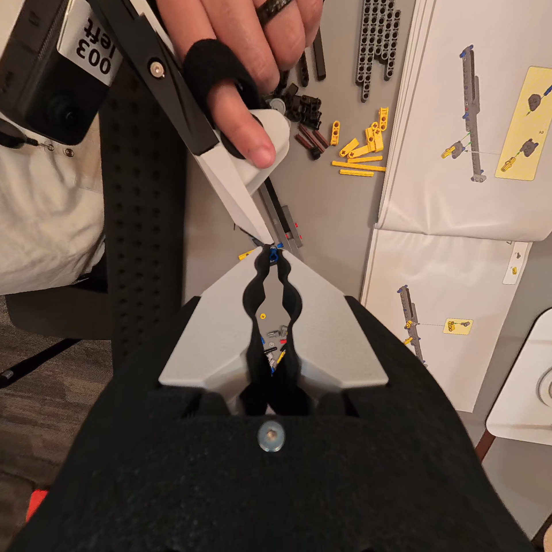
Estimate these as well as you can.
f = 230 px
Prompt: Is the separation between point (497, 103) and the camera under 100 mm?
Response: nope

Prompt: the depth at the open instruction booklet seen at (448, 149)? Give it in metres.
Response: Depth: 0.261 m.

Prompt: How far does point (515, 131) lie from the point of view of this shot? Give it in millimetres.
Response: Close to 252 mm.

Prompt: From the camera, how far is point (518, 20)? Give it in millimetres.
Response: 229 mm from the camera.

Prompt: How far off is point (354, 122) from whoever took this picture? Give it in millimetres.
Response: 264 mm, roughly.

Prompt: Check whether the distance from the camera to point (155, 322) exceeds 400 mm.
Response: nope

